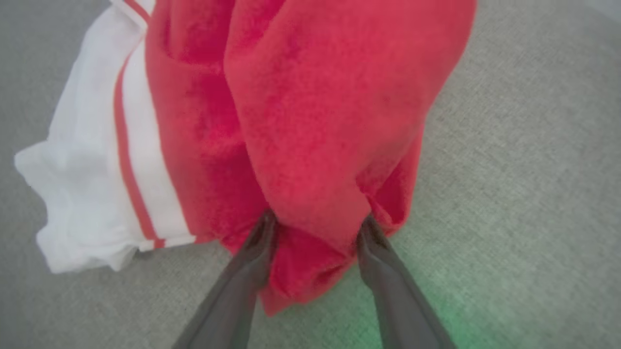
**what depth is the spot at pixel (x=462, y=170) at**
Somewhere near 11.4cm.

**Guess how far the spot at pixel (x=58, y=24) is from the lens.**
Close to 15.9cm.

**Which sits further from the lens, the spot at pixel (x=545, y=87) or the spot at pixel (x=111, y=320)?**
It's the spot at pixel (x=545, y=87).

**How far is the spot at pixel (x=462, y=170) from the spot at pixel (x=476, y=118)?**
3.4cm

**Would the spot at pixel (x=508, y=20) be farther from the viewpoint than the spot at pixel (x=450, y=289)? (Y/N)**
Y

**From where this photo was taken, how far away is the spot at pixel (x=476, y=118)?**
The depth is 12.6cm.

